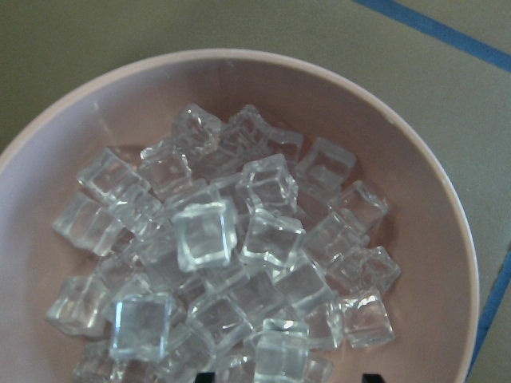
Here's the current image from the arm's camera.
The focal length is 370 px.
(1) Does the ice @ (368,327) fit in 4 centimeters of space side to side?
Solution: Yes.
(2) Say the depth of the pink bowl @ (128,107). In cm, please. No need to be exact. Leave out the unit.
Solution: 15
